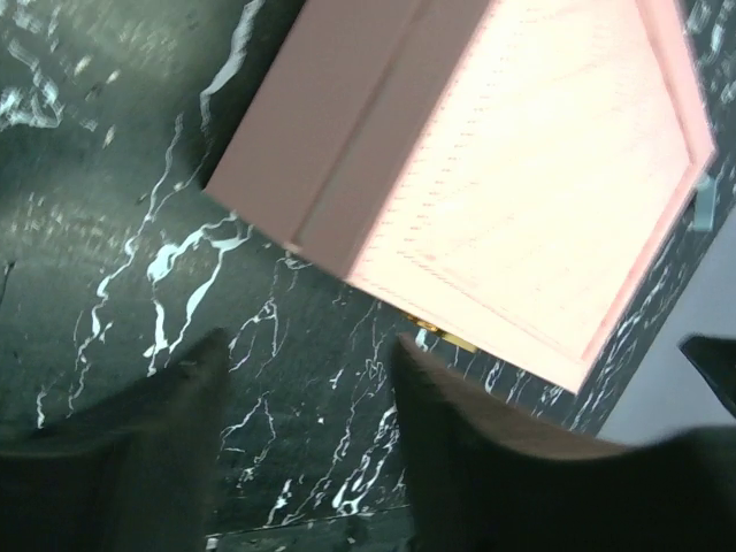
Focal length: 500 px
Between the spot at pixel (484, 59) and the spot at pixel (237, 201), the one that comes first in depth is the spot at pixel (484, 59).
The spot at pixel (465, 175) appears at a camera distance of 17.7 cm.
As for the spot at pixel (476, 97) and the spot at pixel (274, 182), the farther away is the spot at pixel (274, 182).
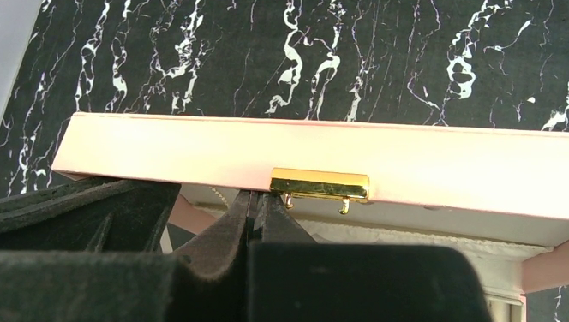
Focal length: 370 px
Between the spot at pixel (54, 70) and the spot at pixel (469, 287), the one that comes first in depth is the spot at pixel (469, 287).
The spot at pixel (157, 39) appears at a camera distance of 45.4 cm.
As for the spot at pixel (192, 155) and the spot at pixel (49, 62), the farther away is the spot at pixel (49, 62).
